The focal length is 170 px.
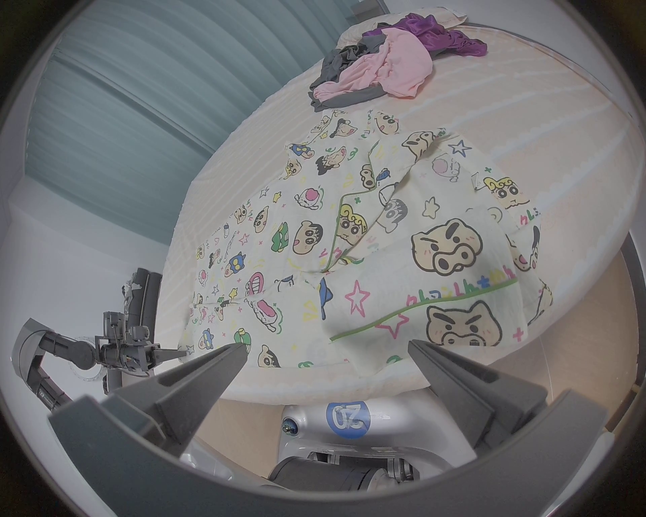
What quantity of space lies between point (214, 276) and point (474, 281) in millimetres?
435

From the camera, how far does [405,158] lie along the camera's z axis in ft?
0.55

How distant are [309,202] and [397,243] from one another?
0.540ft

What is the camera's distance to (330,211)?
0.732 feet

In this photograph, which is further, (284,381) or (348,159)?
(348,159)

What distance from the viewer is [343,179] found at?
0.23 m

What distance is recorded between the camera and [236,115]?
1.06m

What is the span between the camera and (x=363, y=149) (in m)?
0.22

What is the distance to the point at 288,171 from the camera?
0.31m

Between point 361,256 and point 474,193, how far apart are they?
0.444 feet

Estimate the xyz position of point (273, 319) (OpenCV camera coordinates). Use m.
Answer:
(-0.061, 0.076, 0.208)

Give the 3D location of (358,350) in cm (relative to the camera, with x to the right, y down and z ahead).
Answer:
(2.9, 7.4, 13.0)

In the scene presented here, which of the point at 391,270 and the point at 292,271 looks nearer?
the point at 391,270

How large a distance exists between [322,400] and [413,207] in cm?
23.8

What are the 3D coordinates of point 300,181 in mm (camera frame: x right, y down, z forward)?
(-38, -132, 283)

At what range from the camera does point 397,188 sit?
183mm

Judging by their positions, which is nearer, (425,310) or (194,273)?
(425,310)

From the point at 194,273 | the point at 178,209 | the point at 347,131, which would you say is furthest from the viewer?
the point at 178,209

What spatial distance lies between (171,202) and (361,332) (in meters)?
2.23

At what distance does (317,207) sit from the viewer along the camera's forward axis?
9.74 inches

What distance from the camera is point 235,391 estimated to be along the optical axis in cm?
23.1

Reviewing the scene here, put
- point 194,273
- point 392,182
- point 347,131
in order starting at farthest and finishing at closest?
point 194,273 > point 347,131 > point 392,182

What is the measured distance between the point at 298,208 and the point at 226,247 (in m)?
0.21
